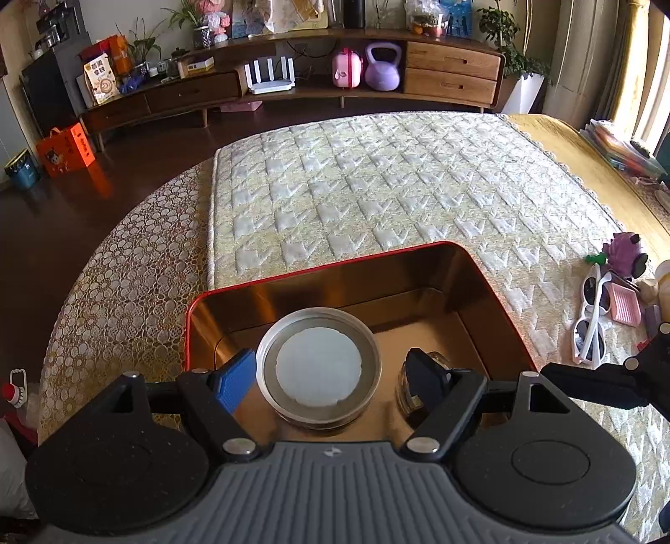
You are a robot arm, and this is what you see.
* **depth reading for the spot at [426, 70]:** 1223 mm
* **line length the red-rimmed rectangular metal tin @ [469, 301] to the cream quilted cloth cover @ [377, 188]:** 181 mm
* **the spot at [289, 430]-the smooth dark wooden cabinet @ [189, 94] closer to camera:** The spot at [289, 430]
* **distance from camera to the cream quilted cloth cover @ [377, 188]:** 332 mm
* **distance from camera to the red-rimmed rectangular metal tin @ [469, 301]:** 198 mm
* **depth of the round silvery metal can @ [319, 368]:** 181 mm
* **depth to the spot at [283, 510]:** 43 mm
